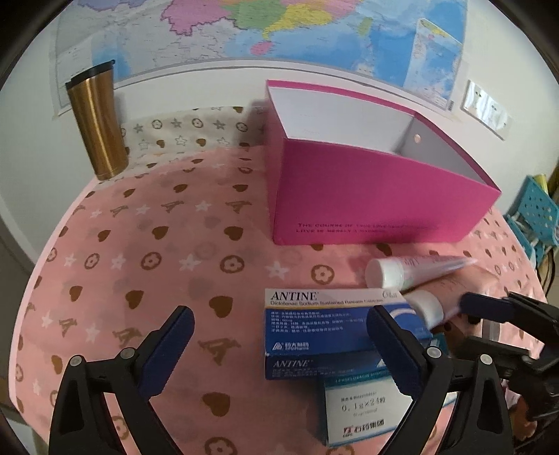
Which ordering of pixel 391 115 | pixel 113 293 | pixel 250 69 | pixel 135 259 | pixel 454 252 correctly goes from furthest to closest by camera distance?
pixel 391 115, pixel 250 69, pixel 454 252, pixel 135 259, pixel 113 293

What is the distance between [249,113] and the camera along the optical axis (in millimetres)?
318

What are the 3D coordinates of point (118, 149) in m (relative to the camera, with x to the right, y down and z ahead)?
(-0.267, -0.160, 0.253)

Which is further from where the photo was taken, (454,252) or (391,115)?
(391,115)

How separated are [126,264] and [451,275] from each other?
323mm

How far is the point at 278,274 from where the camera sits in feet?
0.598

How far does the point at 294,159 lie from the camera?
0.130 metres

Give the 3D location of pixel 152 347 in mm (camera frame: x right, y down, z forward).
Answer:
(-50, 39, 67)

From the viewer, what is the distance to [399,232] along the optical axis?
204mm

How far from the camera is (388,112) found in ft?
0.993

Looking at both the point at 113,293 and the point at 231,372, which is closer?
the point at 231,372

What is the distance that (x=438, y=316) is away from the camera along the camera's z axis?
0.133m

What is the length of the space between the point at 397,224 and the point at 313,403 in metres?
0.176

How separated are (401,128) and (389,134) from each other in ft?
0.106

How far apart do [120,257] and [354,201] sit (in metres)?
0.223

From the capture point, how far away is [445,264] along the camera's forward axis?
166 mm

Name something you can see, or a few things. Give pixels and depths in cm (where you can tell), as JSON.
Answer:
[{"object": "white medicine box", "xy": [359, 410], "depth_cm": 10.0}, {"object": "blue crate", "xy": [534, 209]}, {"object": "open magenta box", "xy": [366, 195], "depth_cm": 15.9}, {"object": "blue ANTINE box", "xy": [325, 321], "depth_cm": 12.0}, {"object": "gold tumbler", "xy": [96, 122]}]

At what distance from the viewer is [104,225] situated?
0.628 feet
